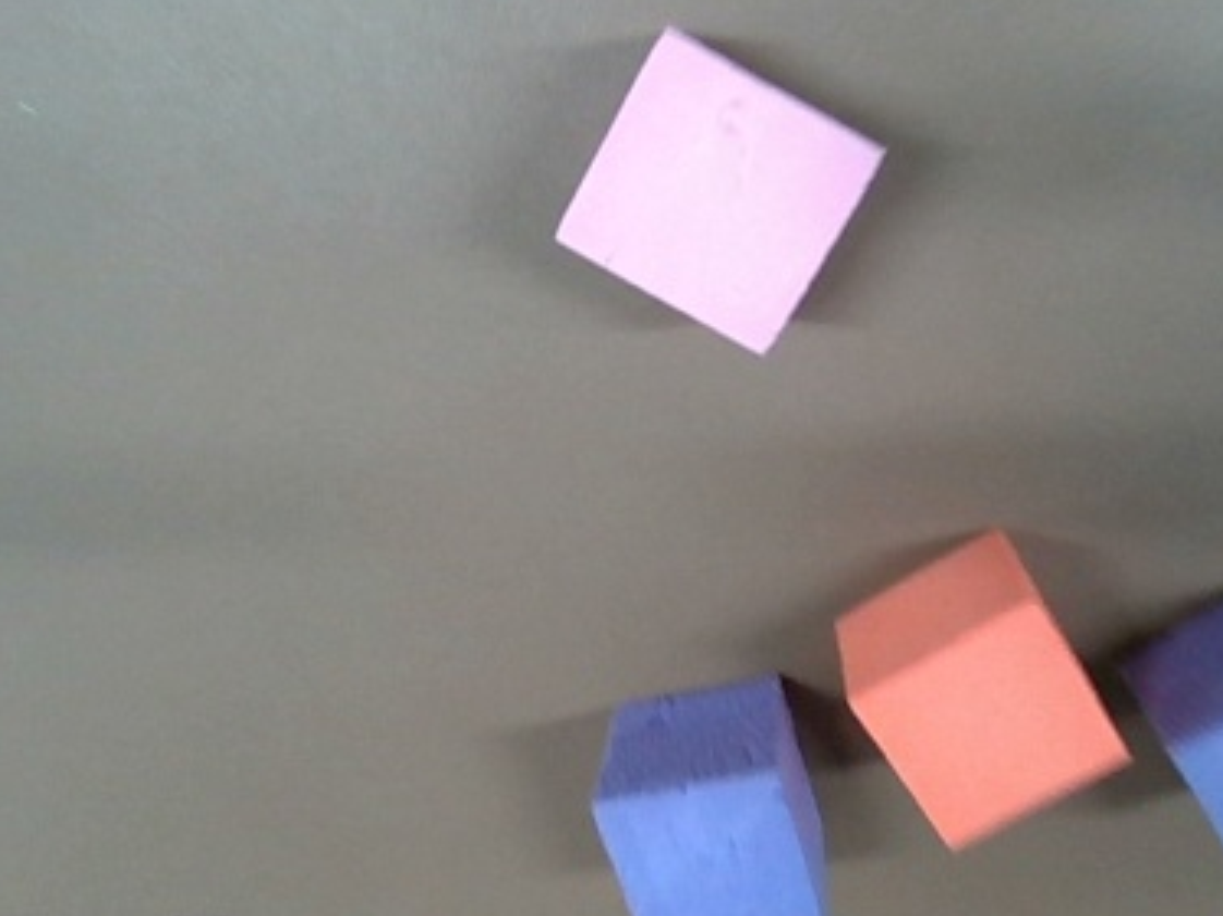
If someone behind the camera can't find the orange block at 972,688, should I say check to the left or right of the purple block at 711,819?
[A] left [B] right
[B] right
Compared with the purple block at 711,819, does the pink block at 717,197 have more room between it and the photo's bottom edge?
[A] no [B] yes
[B] yes
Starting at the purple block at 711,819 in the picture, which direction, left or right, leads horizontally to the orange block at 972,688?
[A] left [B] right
[B] right
